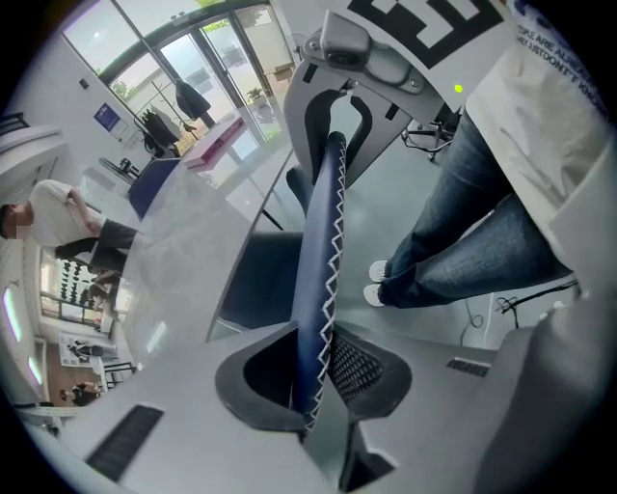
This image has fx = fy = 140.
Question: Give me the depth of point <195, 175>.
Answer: around 37.8 centimeters

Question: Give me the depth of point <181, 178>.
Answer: around 41.7 centimeters

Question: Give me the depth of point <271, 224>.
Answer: around 118.1 centimeters

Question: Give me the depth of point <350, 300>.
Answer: around 87.3 centimeters

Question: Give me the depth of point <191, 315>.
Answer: around 19.8 centimeters

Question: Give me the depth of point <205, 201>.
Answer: around 29.4 centimeters

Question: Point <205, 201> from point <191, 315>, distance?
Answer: around 25.1 centimeters

